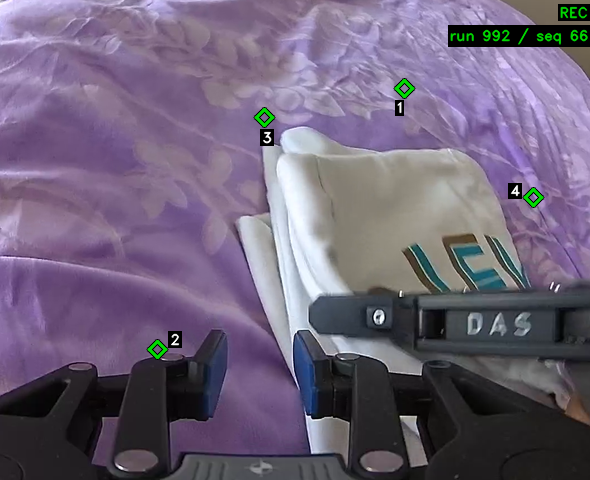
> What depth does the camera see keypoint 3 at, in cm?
34.0
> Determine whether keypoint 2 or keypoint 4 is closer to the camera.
keypoint 2
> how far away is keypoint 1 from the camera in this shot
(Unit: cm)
45.9
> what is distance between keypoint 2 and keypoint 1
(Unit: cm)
41.0
